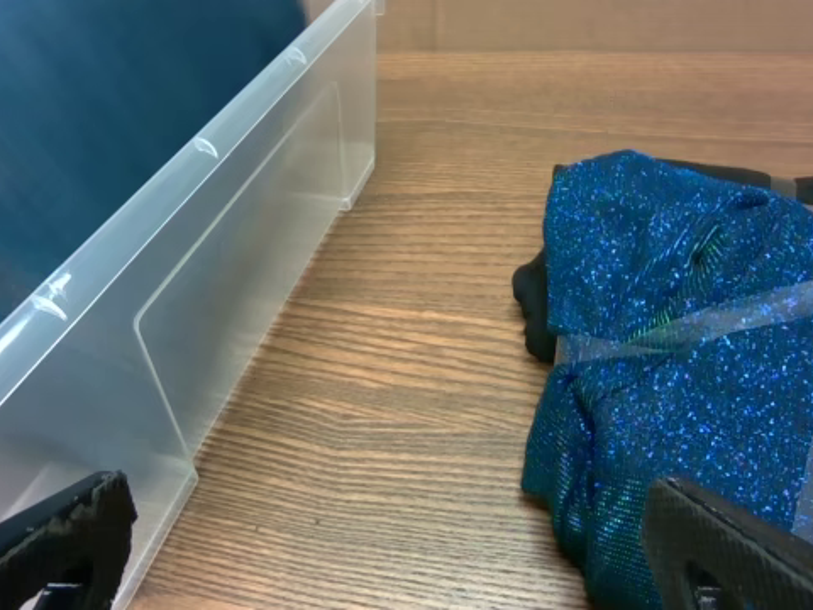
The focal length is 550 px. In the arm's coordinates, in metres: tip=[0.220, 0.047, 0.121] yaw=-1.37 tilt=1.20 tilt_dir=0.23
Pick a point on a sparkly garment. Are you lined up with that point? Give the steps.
Sparkly garment: pixel (671, 243)
Spot straight below the gripper: below the image
Error right in the image ≈ 0.104 m
Error up in the image ≈ 0.121 m
Image right, in the arm's axes = (cos(yaw), sin(yaw)) = (cos(-1.37), sin(-1.37)) = (0.199, -0.980)
Image up, in the arm's axes = (-sin(yaw), cos(yaw)) = (0.980, 0.199)
Move = error right * image right + error up * image up = 0.104 * (0.199, -0.980) + 0.121 * (0.980, 0.199) = (0.139, -0.078) m
Target = tip + move = (0.220, 0.047) + (0.139, -0.078) = (0.359, -0.031) m
Length of the move = sqrt(0.139^2 + (-0.078)^2) = 0.159 m
Lined up (within 0.02 m)? 0.159 >= 0.02, so no
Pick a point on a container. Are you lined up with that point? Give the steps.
Container: pixel (88, 392)
Spot straight below the gripper: below the image
Error right in the image ≈ -0.091 m
Error up in the image ≈ 0.051 m
Image right, in the arm's axes = (cos(yaw), sin(yaw)) = (cos(-1.37), sin(-1.37)) = (0.199, -0.980)
Image up, in the arm's axes = (-sin(yaw), cos(yaw)) = (0.980, 0.199)
Move = error right * image right + error up * image up = -0.091 * (0.199, -0.980) + 0.051 * (0.980, 0.199) = (0.032, 0.099) m
Target = tip + move = (0.220, 0.047) + (0.032, 0.099) = (0.252, 0.146) m
Length of the move = sqrt(0.032^2 + 0.099^2) = 0.104 m
Lined up (within 0.02 m)? 0.104 >= 0.02, so no
